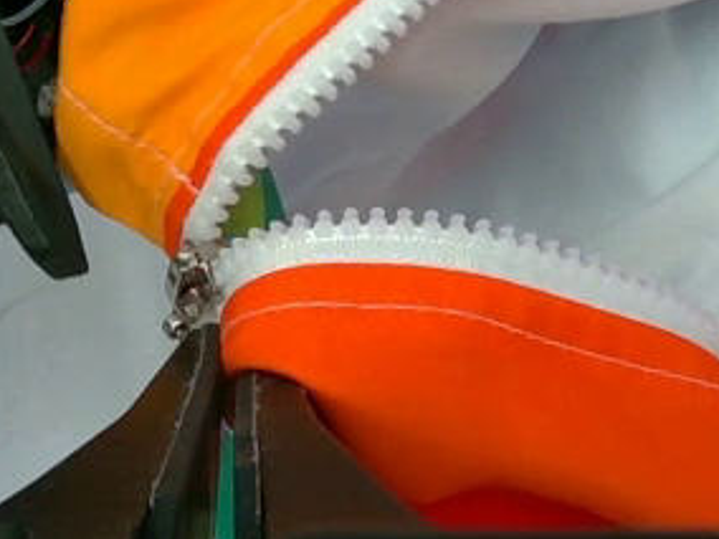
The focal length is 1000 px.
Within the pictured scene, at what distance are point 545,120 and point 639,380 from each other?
16.2cm

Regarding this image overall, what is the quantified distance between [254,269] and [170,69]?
0.036 metres

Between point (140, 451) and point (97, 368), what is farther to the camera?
point (97, 368)

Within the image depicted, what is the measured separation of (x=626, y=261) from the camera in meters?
0.262

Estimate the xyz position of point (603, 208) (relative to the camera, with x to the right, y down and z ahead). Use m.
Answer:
(0.065, -0.016, 0.273)

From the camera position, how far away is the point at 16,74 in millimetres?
170

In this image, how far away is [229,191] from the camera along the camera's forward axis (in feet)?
0.462

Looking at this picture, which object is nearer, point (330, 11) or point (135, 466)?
point (135, 466)

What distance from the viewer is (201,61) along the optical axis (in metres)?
0.144

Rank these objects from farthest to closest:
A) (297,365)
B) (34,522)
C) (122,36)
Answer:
(122,36)
(297,365)
(34,522)

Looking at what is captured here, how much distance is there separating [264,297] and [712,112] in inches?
6.88

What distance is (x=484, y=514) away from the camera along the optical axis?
132mm

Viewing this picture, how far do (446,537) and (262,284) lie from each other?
0.322 feet

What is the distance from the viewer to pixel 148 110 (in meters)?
0.146

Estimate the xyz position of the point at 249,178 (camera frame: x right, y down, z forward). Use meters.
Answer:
(-0.016, -0.013, 0.142)

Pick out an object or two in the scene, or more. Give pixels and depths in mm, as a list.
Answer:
- zip slider (191, 289): 144 mm

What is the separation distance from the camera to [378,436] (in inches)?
4.85

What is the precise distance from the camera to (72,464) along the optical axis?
0.298ft
